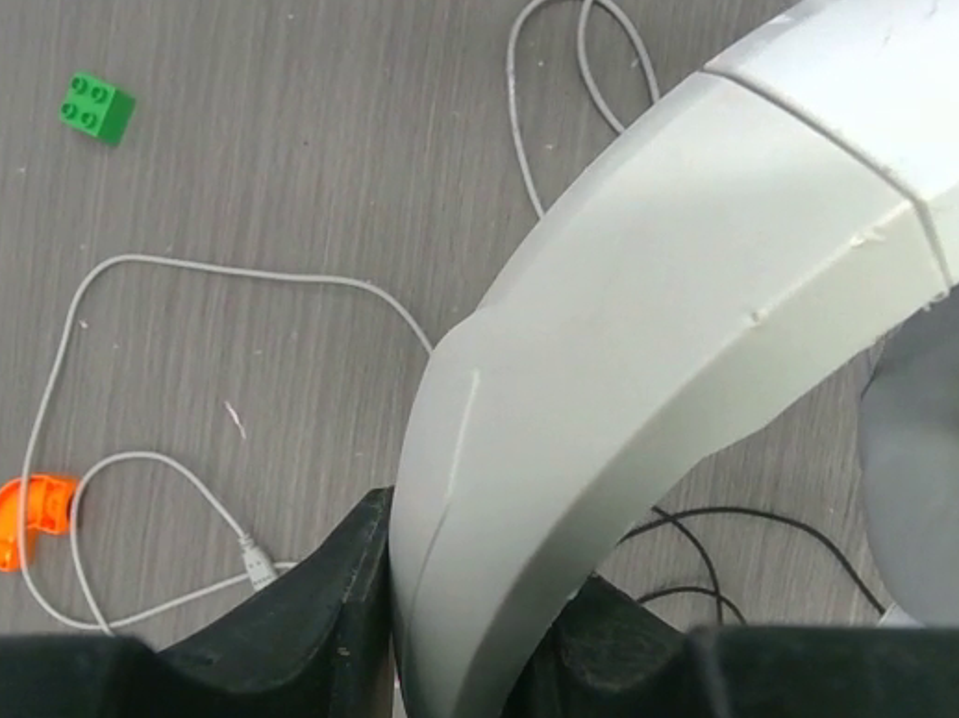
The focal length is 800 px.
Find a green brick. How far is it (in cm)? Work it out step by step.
Position in the image: (99, 104)
Edge pixels: (66, 94), (127, 122)
Size in the image = sqrt((127 - 66)^2 + (122 - 94)^2) = 67 px
Real size ≈ 3.9 cm
Distance from the camera = focal length * real size / size in the image = 800 * 3.9 / 67 = 46.6 cm
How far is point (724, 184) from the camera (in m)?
0.077
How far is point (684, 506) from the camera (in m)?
0.404
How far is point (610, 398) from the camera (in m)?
0.077
